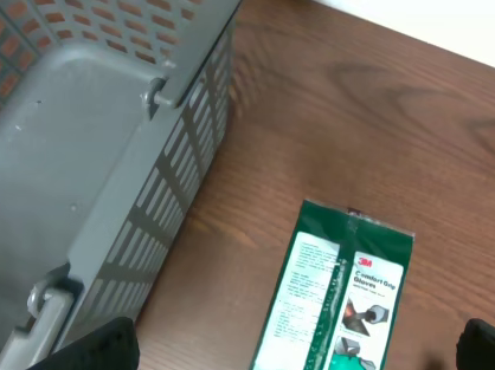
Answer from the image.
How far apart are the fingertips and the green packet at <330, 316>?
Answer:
Approximately 338 millimeters.
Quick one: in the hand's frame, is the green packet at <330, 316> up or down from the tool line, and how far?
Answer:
Down: 222 millimeters.
